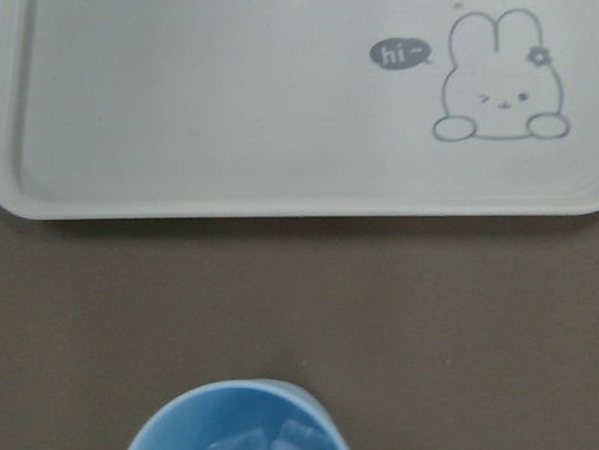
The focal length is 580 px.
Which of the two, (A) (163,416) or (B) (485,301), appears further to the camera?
(B) (485,301)

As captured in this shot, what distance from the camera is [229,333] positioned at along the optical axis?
26.8 cm

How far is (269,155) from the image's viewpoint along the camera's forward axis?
0.907 ft

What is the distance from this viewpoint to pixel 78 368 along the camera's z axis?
10.69 inches

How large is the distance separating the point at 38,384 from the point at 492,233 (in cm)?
22.1

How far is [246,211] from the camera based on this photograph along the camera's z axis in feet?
0.88

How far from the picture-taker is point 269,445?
0.25 meters

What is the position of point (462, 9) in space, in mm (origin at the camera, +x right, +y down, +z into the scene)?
(79, -104, 278)

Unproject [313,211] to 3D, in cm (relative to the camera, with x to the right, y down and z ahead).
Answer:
(0.6, -0.6, 26.4)

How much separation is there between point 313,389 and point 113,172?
140mm

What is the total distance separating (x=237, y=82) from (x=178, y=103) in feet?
0.10

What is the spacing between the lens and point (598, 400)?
25.2cm

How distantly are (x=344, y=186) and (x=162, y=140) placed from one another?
92mm

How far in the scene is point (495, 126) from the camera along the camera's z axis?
0.883 ft

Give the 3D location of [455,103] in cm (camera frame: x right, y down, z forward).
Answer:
(7.3, -5.7, 27.2)

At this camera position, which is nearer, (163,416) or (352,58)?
(163,416)

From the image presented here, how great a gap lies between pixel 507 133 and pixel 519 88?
0.074 ft

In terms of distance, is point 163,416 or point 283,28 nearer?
point 163,416

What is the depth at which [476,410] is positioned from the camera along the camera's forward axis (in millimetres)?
255

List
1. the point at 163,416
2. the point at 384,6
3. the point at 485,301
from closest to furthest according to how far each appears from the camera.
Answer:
the point at 163,416, the point at 485,301, the point at 384,6

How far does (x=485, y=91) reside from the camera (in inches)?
10.70

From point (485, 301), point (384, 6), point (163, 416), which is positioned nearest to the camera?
point (163, 416)

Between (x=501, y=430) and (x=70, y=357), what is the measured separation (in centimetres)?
19.5
